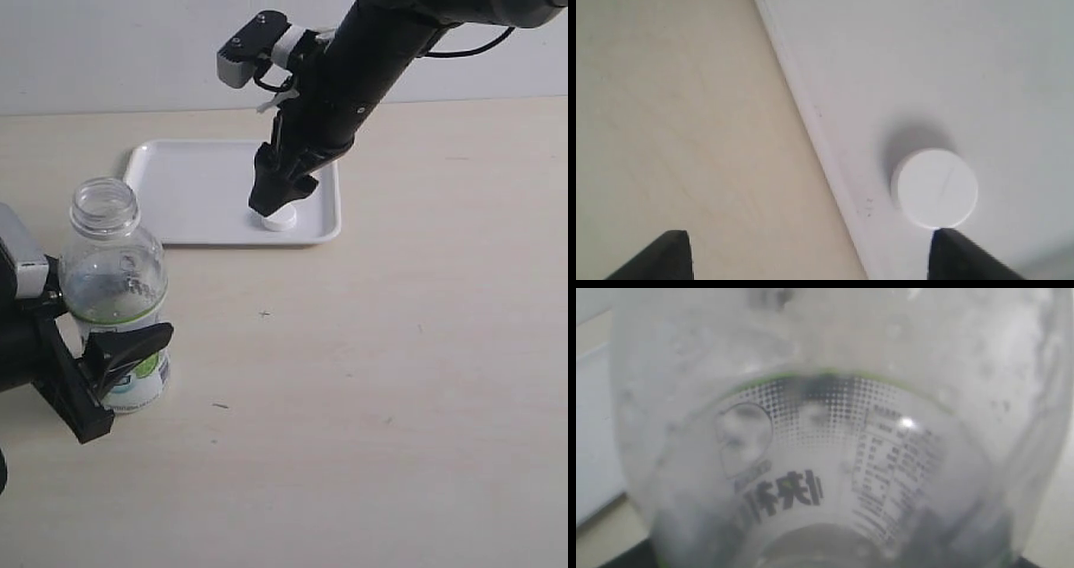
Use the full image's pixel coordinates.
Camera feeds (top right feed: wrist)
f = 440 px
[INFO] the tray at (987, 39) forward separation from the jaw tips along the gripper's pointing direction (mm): 131
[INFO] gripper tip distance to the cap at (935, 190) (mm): 106
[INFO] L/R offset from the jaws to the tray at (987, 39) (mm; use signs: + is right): +93
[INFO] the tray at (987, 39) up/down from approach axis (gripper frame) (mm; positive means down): -42
